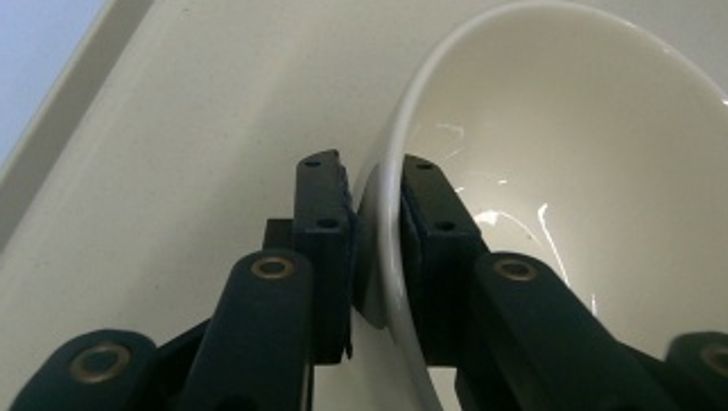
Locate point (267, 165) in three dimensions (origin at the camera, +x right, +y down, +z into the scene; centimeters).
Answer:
(-3.4, -1.4, 16.9)

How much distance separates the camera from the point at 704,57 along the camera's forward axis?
0.704 ft

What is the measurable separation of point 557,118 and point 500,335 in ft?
0.277

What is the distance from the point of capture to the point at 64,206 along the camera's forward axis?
0.497 ft

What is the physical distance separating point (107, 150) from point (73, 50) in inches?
1.52

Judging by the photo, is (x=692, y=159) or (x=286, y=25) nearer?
(x=692, y=159)

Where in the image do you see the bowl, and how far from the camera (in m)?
(595, 188), 0.144 m

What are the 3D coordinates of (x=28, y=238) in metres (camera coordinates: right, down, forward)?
(-0.107, 0.010, 0.148)

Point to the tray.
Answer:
(134,245)

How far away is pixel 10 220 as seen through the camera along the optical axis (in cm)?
14.4

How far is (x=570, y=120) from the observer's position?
0.132 meters

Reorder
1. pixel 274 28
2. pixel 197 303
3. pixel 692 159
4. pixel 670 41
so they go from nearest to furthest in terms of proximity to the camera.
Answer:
pixel 692 159 < pixel 197 303 < pixel 274 28 < pixel 670 41

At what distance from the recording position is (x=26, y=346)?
14.3 cm

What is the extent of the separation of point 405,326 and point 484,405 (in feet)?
0.054

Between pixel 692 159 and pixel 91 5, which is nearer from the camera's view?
pixel 692 159

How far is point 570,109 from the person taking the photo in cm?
12.9

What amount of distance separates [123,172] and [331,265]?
109 millimetres

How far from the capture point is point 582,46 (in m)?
0.114

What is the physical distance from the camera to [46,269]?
14.7 centimetres
